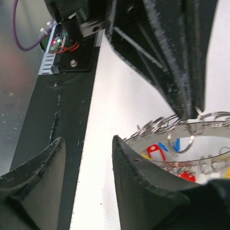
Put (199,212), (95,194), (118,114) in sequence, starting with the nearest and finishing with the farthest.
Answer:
(199,212), (95,194), (118,114)

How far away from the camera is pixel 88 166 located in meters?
0.326

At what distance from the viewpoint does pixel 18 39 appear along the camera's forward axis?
0.486 meters

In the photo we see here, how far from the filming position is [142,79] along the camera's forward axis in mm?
378

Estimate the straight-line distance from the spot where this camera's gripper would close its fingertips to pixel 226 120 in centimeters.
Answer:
10.1

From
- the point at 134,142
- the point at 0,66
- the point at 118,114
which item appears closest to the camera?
the point at 134,142

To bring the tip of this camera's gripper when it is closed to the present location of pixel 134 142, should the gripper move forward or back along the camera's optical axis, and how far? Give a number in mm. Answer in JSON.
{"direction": "forward", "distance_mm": 26}

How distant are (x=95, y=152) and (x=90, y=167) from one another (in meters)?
0.025

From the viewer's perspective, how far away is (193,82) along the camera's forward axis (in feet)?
0.436

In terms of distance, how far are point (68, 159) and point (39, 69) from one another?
21.4 cm

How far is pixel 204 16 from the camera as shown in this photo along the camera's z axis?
0.116 metres

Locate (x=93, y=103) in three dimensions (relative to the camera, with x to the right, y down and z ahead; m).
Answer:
(-0.039, -0.020, 0.372)

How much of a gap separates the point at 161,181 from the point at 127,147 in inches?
1.80

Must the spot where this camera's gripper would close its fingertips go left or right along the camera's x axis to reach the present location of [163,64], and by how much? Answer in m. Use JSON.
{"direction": "right", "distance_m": 0.049}

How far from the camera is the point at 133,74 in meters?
0.387

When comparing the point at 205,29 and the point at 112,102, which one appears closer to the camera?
the point at 205,29

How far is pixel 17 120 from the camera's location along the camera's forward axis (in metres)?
0.383

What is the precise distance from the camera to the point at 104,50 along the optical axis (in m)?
0.422

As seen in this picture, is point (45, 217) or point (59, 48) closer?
point (45, 217)

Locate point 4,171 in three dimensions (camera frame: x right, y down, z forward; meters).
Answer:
(-0.196, 0.100, 0.345)

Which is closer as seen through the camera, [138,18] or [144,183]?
[144,183]

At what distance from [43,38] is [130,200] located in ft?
1.548

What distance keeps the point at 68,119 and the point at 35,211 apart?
0.308 m

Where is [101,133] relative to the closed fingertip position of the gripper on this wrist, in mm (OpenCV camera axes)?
(-4, 11, 198)

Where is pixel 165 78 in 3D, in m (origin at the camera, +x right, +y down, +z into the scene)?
(0.033, -0.024, 0.143)

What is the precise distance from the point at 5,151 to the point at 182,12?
363 millimetres

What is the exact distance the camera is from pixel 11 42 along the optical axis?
1.593ft
